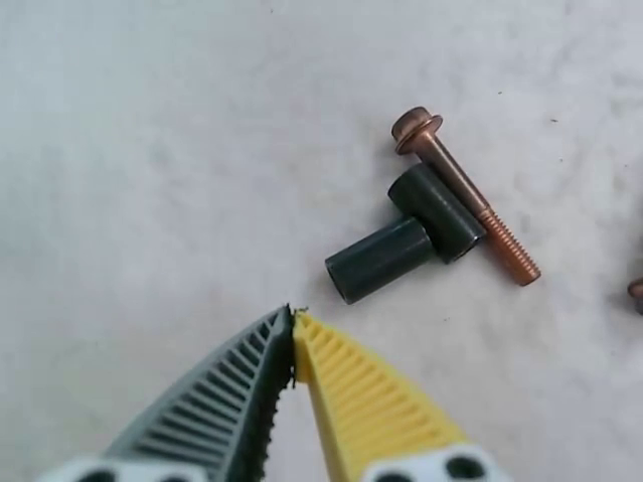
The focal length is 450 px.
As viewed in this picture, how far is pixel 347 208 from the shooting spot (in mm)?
189

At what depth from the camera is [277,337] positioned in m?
0.119

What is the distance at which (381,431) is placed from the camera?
0.290 feet

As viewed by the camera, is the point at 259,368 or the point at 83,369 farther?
the point at 83,369

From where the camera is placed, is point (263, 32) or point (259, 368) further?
point (263, 32)

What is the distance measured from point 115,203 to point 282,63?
3.83 inches

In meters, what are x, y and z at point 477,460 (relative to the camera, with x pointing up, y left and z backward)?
(-0.038, -0.027, -0.079)

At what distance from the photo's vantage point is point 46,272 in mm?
189

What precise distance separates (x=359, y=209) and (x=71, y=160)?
0.426ft

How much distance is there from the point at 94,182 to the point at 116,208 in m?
0.017

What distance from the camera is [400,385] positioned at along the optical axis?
101 millimetres

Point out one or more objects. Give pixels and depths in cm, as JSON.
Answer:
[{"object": "bolt", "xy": [464, 195], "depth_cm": 17.5}]

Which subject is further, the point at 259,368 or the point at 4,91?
the point at 4,91

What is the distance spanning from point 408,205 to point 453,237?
0.021m

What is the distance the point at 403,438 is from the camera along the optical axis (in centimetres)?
8.7

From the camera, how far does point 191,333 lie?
175 millimetres

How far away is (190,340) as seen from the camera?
17.4cm

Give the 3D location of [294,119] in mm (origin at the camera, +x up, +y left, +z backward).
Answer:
(54, 12, -203)
